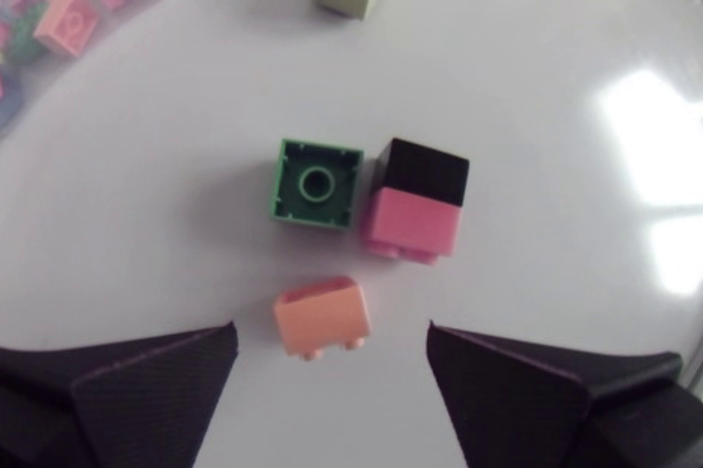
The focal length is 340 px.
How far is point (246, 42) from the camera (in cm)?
14.6
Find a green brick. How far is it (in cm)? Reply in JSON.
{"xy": [317, 179], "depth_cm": 13.1}
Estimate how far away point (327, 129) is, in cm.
14.8
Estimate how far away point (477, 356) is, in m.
0.084
